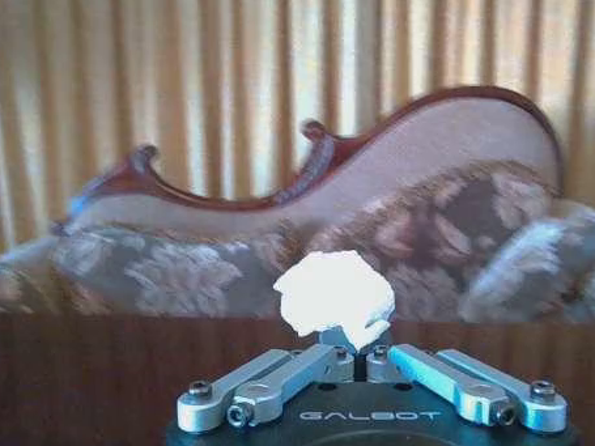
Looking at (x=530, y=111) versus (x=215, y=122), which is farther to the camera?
(x=215, y=122)

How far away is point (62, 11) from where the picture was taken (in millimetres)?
2172

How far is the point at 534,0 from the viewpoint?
6.554 ft

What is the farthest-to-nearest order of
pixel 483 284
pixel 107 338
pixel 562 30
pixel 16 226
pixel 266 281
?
pixel 16 226
pixel 562 30
pixel 266 281
pixel 483 284
pixel 107 338

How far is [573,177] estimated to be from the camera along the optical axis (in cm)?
212.4

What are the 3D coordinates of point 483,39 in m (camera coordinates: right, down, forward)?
(0.767, -0.757, 2.057)

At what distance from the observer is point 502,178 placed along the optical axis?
1.37 meters

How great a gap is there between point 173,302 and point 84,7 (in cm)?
141.7

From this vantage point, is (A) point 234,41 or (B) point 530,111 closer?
(B) point 530,111

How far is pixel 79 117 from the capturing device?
227.3 centimetres

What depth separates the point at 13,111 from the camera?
2.28 metres

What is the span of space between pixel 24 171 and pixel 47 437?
226.4cm

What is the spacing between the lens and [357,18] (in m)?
2.04

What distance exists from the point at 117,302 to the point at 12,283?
0.886 feet

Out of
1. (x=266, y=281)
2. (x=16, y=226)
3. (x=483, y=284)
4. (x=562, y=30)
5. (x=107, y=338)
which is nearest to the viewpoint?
(x=107, y=338)

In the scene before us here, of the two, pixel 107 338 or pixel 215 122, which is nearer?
pixel 107 338

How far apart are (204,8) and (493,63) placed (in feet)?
3.99

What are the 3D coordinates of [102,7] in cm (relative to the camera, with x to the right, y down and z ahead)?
(-80.3, -89.5, 215.3)

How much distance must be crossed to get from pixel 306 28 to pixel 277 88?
0.881 feet

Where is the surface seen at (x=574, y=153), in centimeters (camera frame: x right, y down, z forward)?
(117.8, -29.5, 209.5)

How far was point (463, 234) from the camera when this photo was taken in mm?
1374

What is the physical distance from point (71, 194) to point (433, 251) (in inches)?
67.48

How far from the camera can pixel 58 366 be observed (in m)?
0.45
